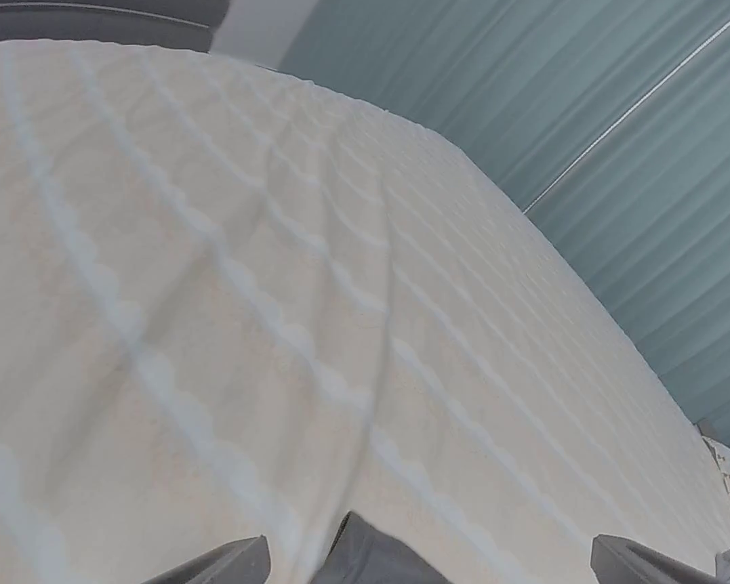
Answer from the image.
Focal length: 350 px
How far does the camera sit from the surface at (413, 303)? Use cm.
30.2 centimeters
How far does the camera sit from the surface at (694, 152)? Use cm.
103.9 centimeters
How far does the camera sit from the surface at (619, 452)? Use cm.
34.9 centimeters
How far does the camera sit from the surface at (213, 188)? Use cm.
26.2 centimeters
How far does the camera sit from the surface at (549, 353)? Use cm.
41.1 centimeters
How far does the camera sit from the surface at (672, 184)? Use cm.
111.2 centimeters
